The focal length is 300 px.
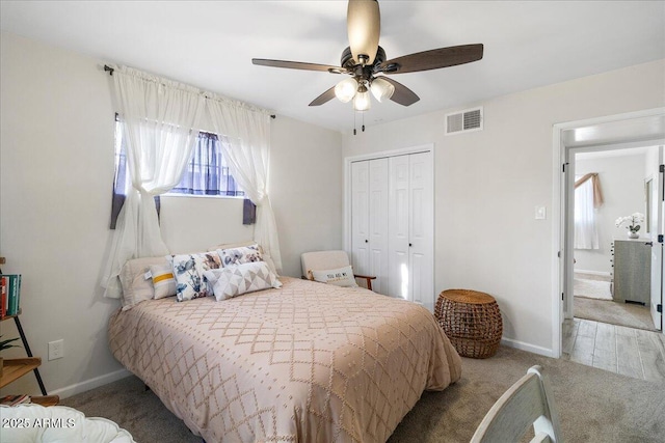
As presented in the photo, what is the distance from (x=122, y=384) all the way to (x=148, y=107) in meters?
2.20

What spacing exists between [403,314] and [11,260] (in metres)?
2.54

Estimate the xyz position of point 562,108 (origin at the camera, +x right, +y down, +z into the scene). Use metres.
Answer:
(2.03, -1.00, 2.67)

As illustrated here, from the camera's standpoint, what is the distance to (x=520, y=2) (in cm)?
166

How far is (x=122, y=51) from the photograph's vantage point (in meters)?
2.17

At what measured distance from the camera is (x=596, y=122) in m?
2.52

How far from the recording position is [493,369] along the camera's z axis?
8.27ft

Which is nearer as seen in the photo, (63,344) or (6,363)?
(6,363)

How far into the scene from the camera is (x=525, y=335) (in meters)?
2.89

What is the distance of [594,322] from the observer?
11.8ft

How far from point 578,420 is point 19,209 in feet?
12.5

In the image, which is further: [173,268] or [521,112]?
[521,112]

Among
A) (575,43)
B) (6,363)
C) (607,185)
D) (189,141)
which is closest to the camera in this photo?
(6,363)

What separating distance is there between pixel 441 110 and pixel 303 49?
6.15ft

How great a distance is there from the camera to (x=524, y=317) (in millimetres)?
2883

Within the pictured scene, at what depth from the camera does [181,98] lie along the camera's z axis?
2.65 metres

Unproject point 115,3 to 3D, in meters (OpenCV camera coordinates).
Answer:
(-1.21, -1.22, 1.70)

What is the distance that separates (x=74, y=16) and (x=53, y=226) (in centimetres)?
135

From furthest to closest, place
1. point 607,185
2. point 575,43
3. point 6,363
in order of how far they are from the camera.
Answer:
point 607,185
point 575,43
point 6,363

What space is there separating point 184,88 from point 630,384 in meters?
4.27

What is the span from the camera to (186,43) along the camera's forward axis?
2.06 m

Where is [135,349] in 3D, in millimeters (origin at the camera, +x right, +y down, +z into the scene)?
(-1309, 849, 2010)

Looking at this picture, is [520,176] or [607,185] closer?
[520,176]
